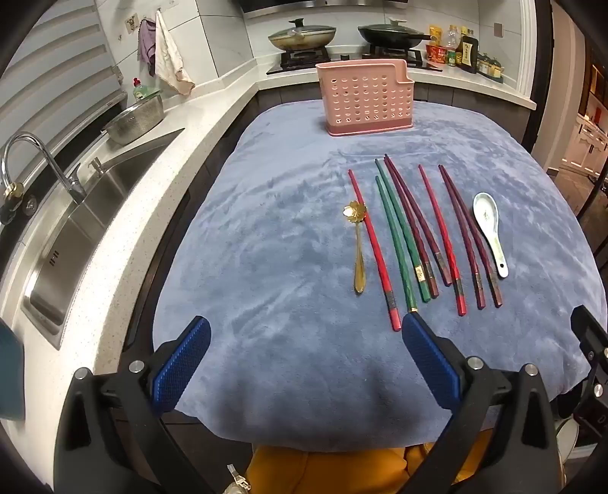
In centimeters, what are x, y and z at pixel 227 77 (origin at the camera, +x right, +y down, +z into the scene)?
(-27.0, -62.0, 63.4)

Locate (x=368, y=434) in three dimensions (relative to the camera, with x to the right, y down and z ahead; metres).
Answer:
(0.050, 0.142, 0.134)

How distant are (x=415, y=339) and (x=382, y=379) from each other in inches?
3.60

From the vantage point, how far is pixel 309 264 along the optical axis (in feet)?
0.776

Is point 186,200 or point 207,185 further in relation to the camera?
point 207,185

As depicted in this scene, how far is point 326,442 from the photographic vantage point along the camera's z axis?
13.6 cm

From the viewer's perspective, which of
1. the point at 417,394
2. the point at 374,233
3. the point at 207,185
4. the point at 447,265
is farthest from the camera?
the point at 207,185

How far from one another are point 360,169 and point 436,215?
0.128 meters

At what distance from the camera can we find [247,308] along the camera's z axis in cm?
21.9

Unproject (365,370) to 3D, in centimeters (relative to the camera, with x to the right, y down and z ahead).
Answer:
(5.0, 9.6, 16.7)

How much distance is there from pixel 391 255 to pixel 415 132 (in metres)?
0.282

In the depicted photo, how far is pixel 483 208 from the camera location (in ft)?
0.719

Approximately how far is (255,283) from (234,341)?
0.208 feet

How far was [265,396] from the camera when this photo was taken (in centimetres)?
16.7

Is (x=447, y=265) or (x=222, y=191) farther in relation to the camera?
(x=222, y=191)

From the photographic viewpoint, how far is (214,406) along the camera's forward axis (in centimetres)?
16.5

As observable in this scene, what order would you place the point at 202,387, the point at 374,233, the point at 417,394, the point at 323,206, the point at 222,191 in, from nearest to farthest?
1. the point at 417,394
2. the point at 202,387
3. the point at 374,233
4. the point at 323,206
5. the point at 222,191

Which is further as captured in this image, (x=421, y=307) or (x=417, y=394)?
(x=421, y=307)

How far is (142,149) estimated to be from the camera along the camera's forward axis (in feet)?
1.503

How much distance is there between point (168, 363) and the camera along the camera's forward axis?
6.9 centimetres

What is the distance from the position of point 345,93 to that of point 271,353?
1.281ft

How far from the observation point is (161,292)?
0.248m

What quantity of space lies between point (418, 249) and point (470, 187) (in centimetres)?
14.6
